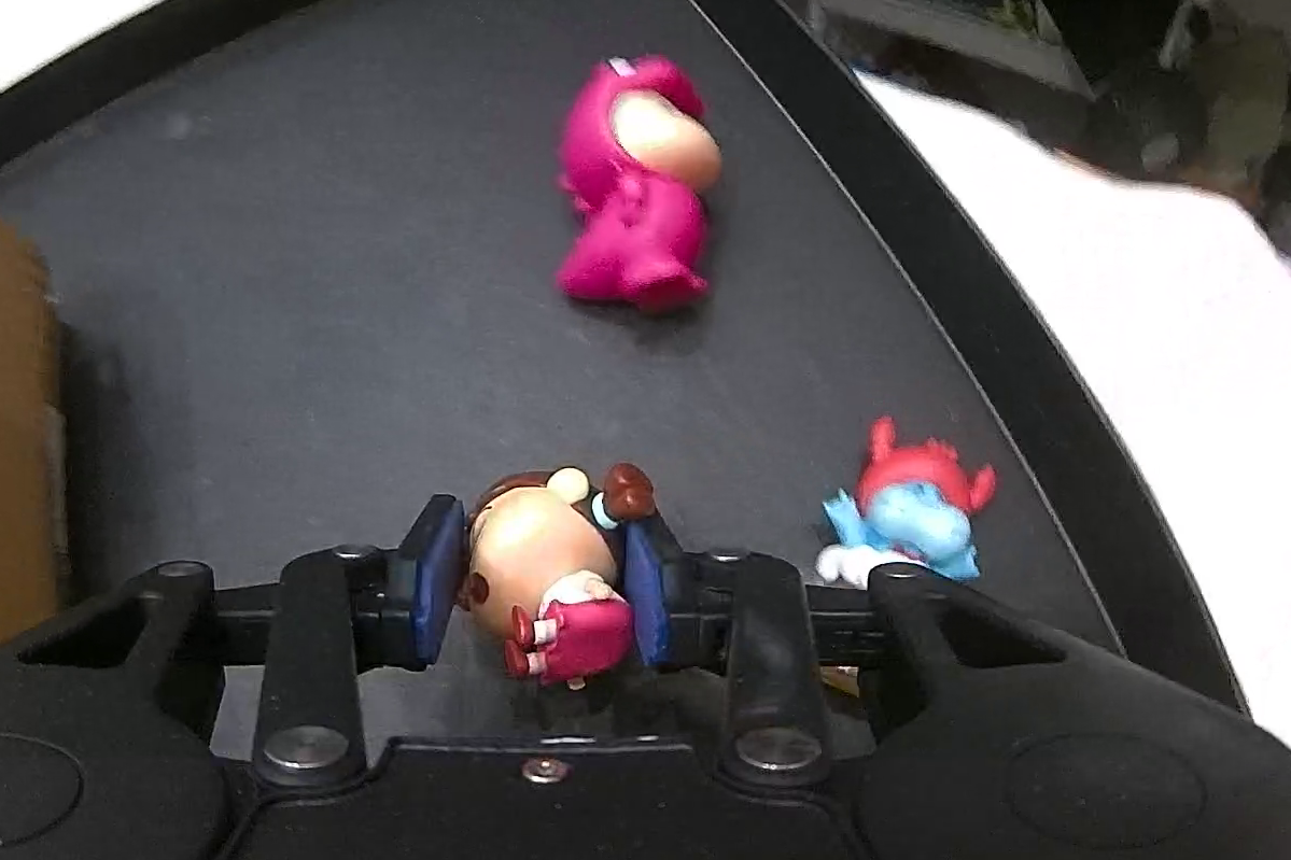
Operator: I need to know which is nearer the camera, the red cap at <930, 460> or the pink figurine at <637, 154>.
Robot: the red cap
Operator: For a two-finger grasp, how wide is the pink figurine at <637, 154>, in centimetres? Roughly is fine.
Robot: 4 cm
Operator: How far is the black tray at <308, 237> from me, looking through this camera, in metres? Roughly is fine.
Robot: 0.23 m
